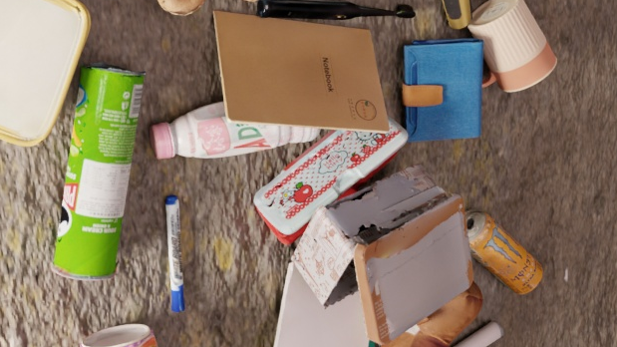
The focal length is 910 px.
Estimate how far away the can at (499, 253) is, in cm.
129.7
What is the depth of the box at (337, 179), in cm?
113.1
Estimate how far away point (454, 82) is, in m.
1.166
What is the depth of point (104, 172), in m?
0.975
